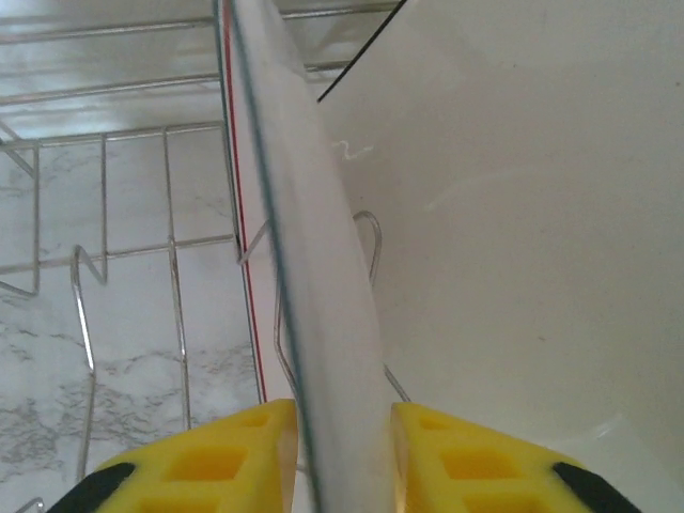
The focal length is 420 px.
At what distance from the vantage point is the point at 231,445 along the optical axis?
0.071m

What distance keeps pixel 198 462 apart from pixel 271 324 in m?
0.147

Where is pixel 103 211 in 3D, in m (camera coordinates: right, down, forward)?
(-0.128, -0.026, 0.224)

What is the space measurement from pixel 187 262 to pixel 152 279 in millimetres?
20

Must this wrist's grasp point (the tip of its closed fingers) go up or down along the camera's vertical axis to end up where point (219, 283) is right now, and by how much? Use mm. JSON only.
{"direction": "up", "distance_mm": 24}

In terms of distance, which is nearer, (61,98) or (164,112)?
(61,98)

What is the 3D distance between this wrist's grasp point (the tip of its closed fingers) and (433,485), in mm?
36

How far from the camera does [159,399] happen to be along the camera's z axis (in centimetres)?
20.6

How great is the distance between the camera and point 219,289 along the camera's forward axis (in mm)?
221

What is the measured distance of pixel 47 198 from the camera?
0.223 meters

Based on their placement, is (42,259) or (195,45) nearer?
(195,45)

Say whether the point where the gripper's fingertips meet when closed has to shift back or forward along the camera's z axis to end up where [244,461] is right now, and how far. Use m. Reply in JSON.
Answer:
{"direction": "back", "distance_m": 0.027}

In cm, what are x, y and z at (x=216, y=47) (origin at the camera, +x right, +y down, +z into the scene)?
(-5.5, -9.4, 18.5)

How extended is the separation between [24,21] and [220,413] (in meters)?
0.184

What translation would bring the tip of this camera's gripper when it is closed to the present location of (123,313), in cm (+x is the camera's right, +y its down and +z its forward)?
(-11.2, -0.9, 12.1)

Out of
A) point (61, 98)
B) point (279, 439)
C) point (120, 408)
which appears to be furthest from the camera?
point (120, 408)

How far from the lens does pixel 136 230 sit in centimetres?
22.3

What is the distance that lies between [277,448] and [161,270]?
0.564 feet

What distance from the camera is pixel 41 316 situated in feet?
0.691

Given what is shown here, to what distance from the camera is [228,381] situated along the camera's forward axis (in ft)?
0.691

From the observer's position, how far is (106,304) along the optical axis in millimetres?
214

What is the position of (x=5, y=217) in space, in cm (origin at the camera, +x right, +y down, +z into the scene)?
(-17.7, -2.2, 22.0)

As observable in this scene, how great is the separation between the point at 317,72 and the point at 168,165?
0.317 ft

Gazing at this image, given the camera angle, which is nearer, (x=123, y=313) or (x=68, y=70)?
(x=68, y=70)

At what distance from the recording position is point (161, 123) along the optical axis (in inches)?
8.97

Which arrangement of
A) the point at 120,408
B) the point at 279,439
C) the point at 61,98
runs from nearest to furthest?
the point at 279,439 < the point at 61,98 < the point at 120,408
